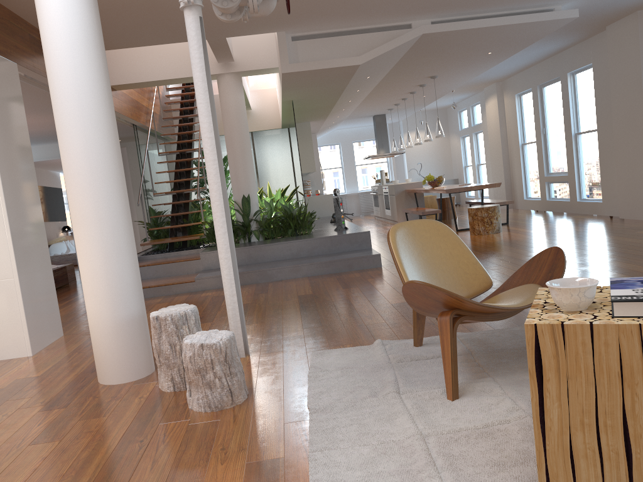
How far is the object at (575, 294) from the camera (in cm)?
172.6
